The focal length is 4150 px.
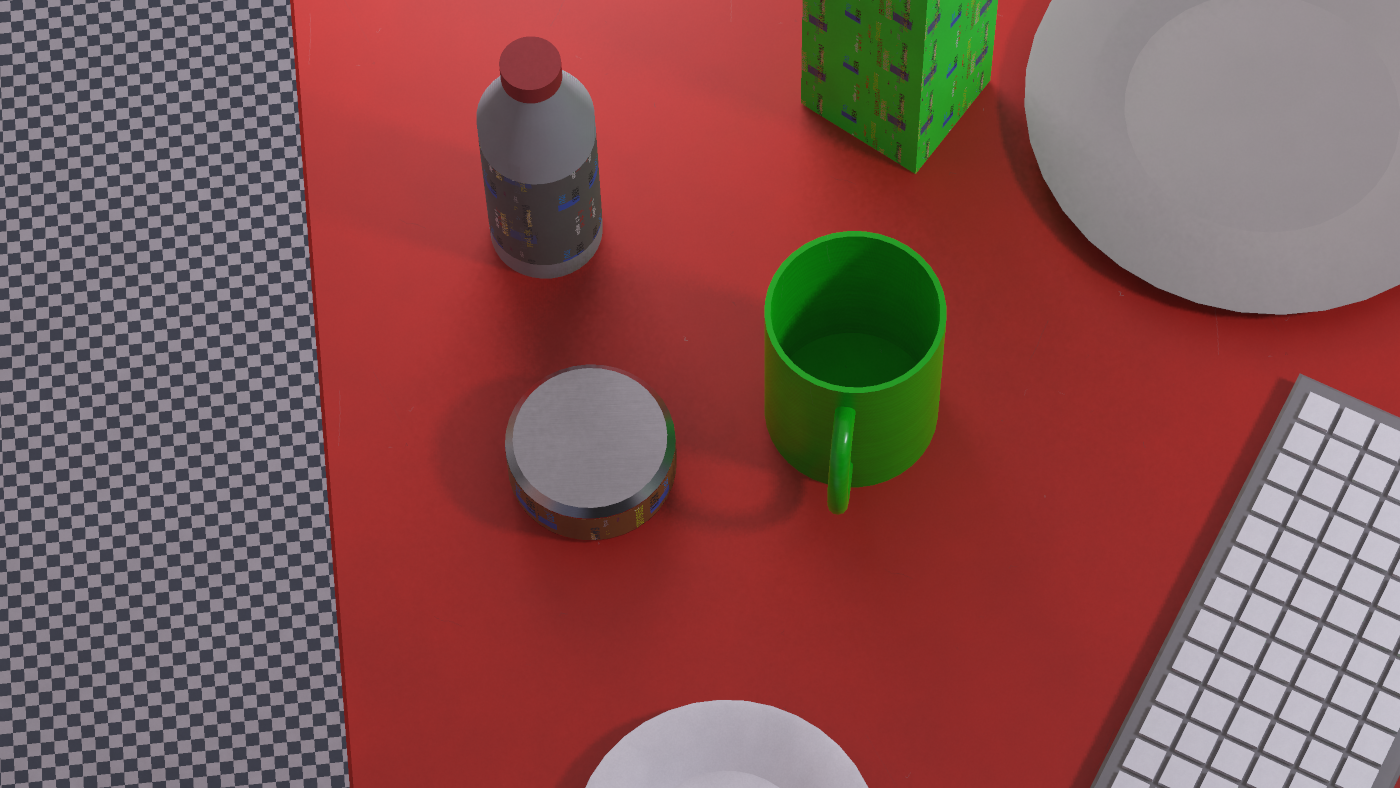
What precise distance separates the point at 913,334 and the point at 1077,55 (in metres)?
0.196

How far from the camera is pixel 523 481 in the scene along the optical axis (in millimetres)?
2052

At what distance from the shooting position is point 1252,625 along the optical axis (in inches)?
79.94

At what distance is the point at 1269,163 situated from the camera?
2.158 metres

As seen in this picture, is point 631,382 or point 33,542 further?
point 33,542

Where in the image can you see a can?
(591, 452)

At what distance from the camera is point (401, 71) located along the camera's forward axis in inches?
86.39

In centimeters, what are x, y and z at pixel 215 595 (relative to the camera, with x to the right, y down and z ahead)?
(-35.1, 14.6, 300.5)

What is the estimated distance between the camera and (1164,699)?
2014 mm

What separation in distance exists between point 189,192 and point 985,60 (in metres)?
1.130

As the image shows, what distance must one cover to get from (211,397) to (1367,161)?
1.166 metres

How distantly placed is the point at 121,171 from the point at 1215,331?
126.3 cm

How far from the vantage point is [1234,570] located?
204.3cm

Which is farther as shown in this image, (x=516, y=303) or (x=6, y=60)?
(x=6, y=60)

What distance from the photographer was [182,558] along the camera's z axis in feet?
9.902

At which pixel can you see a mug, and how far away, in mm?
(853, 339), 2117 mm

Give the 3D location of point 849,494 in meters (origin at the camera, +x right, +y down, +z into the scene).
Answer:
(0.074, 0.050, 2.052)

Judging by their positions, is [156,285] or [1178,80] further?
[156,285]

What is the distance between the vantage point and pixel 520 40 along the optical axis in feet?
6.580
